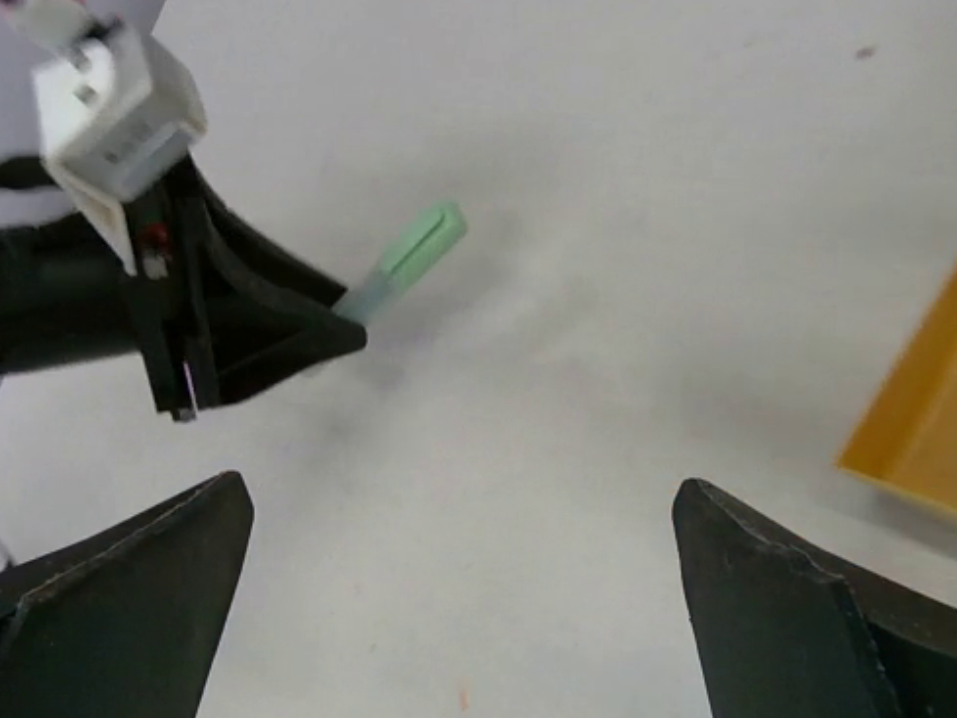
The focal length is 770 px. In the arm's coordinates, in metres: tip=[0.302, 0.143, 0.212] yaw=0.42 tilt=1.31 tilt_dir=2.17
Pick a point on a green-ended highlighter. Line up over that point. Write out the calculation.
Green-ended highlighter: at (435, 233)
Going straight down, the gripper lands at: (758, 597)
Gap right in the image ≈ -0.105 m
Gap up in the image ≈ 0.163 m
Image right, in the arm's axes = (cos(yaw), sin(yaw)) = (cos(0.42), sin(0.42)) = (0.913, 0.408)
Image up, in the arm's axes = (-sin(yaw), cos(yaw)) = (-0.408, 0.913)
Move = gap right * image right + gap up * image up = -0.105 * (0.913, 0.408) + 0.163 * (-0.408, 0.913) = (-0.162, 0.106) m
New position = tip + move = (0.302, 0.143) + (-0.162, 0.106) = (0.140, 0.249) m
Distance to move = sqrt((-0.162)^2 + 0.106^2) = 0.194 m
Lined up already (within 0.02 m)? 0.194 >= 0.02, so no
